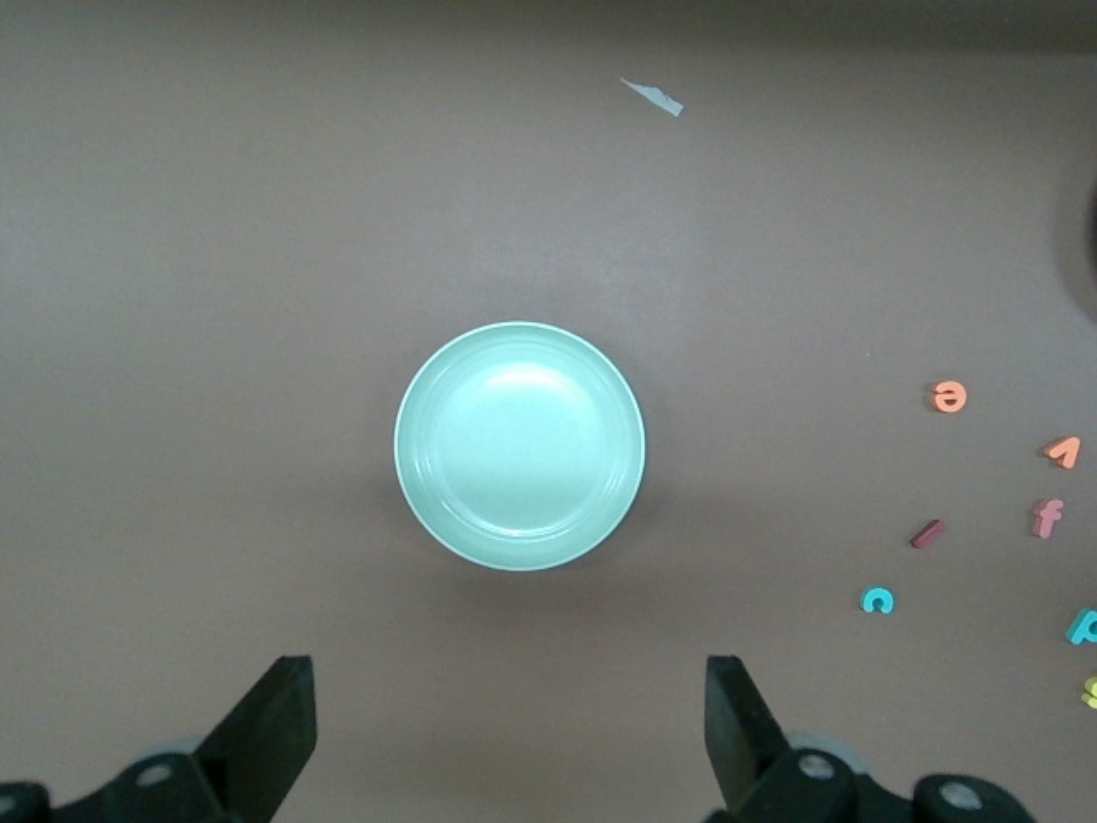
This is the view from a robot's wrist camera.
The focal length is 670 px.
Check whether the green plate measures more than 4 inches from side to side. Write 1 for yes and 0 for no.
1
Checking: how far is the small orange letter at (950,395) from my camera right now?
21 inches
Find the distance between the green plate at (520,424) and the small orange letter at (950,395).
14 inches
